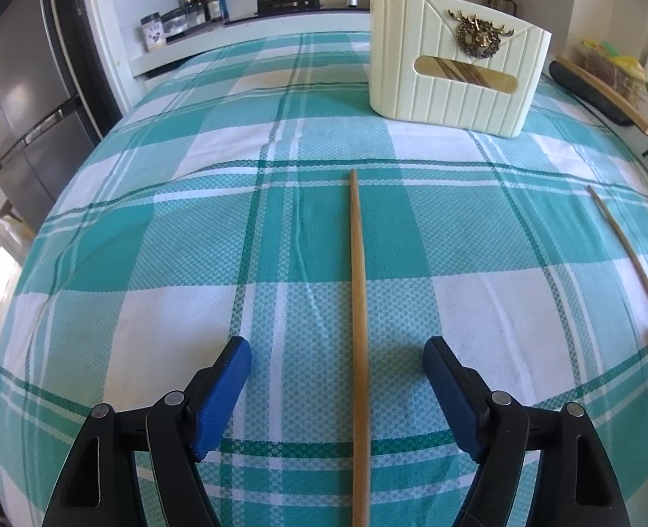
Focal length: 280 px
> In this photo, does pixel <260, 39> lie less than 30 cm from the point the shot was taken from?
no
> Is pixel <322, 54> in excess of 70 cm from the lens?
no
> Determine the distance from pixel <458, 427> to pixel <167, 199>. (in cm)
roughly 21.7 cm
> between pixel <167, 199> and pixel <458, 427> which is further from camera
Pixel <167, 199> is further.
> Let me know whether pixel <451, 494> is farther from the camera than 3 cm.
yes
